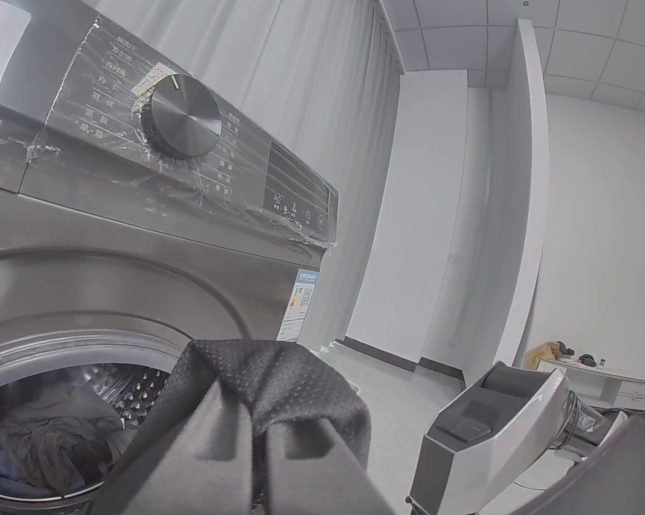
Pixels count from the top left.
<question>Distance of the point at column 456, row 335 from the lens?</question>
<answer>2.50 m.</answer>
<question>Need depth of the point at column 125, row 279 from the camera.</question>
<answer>0.16 m.</answer>
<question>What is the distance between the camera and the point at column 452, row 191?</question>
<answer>2.48 m.</answer>
